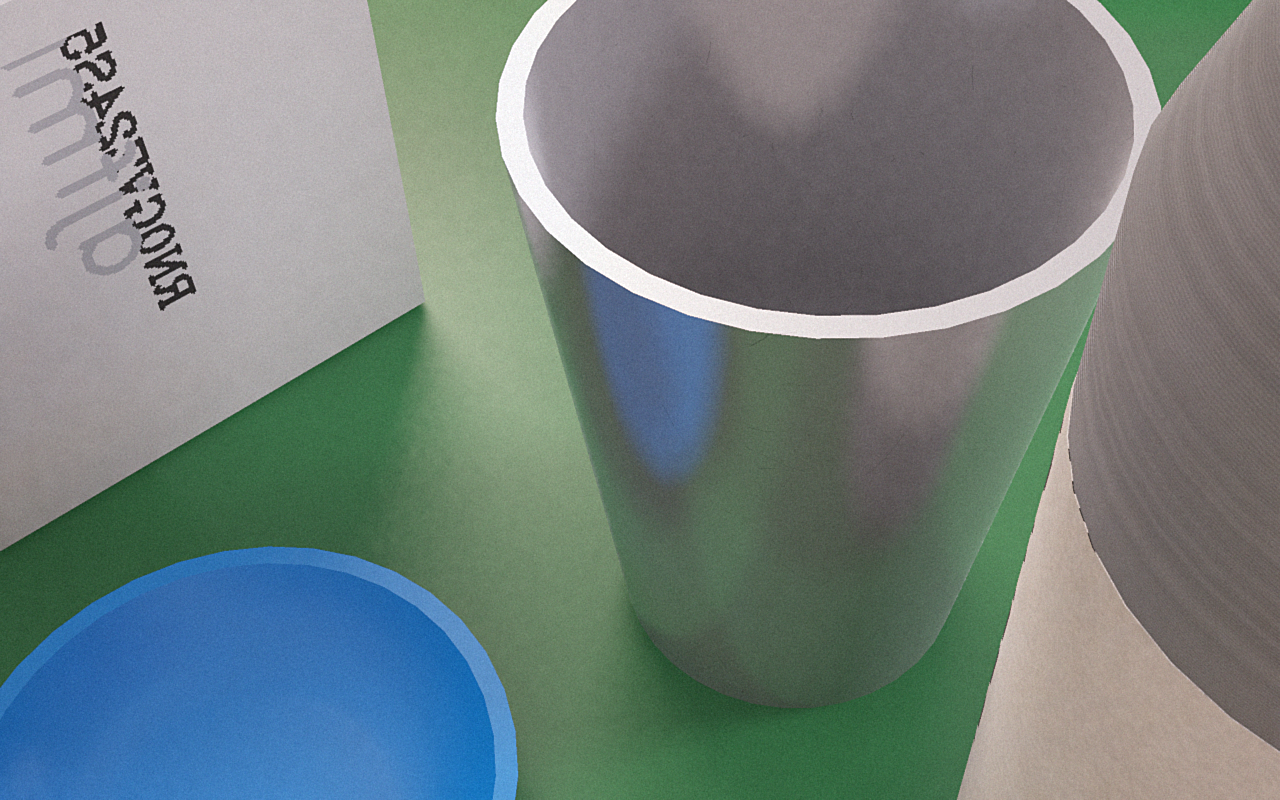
| distant one of the cup @ column 814, row 198, the spot at column 301, row 306 | spot at column 301, row 306 |
| the spot at column 448, row 145 depth beyond the spot at column 1100, row 259 (cm) | 15.6 |
| the spot at column 400, row 633 distance from viewpoint (cm) | 23.5 |
